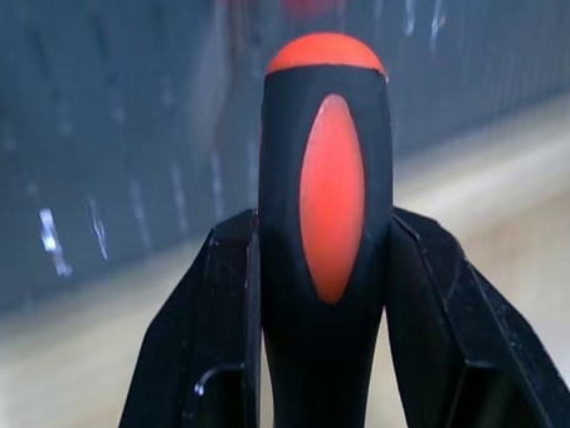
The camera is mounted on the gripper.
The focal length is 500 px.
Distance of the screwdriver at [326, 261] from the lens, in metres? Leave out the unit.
0.084
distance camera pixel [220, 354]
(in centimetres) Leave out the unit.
6.3
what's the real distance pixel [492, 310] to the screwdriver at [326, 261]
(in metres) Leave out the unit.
0.027
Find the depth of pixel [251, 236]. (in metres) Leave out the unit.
0.084
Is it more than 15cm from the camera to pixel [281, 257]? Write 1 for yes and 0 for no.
0
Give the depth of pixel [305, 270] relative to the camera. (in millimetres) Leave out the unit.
85
